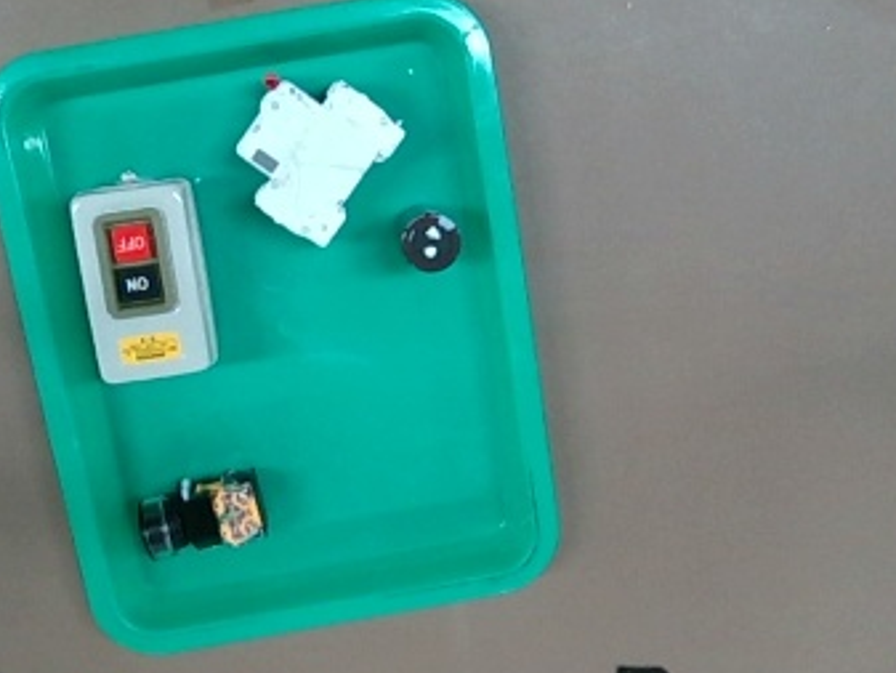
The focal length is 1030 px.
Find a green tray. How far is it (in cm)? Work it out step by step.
Position in the image: (376, 384)
Edge pixels: (223, 23), (328, 623)
Apparent size = sqrt((328 - 223)**2 + (623 - 23)**2) = 609 px
Physical size ~ 33.3 cm
Depth = focal length * physical size / apparent size = 1030 * 33.3 / 609 = 56.3 cm
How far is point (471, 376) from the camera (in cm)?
58.5
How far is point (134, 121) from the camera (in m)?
0.548
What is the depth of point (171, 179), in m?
0.539
